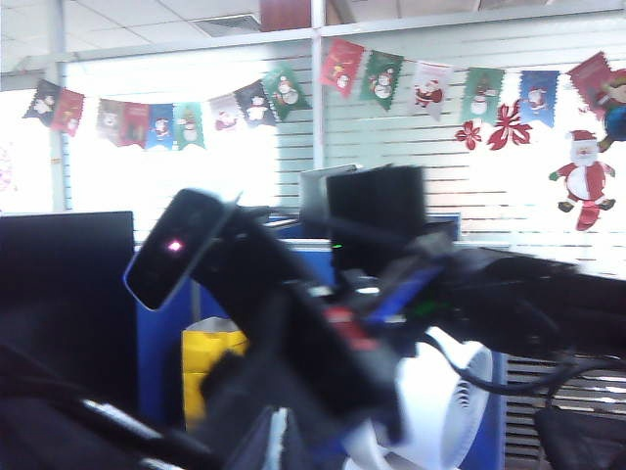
For this image, is the spot at <192, 288> less than 4 ft away from the camera?
yes
Quick one: depth of the spot at <41, 162> in feet?
The camera is 7.8 ft from the spot at <41, 162>.
If you stretched a string from the spot at <41, 162> straight to the spot at <192, 288>, how long would it be in feet?
approx 6.6 ft
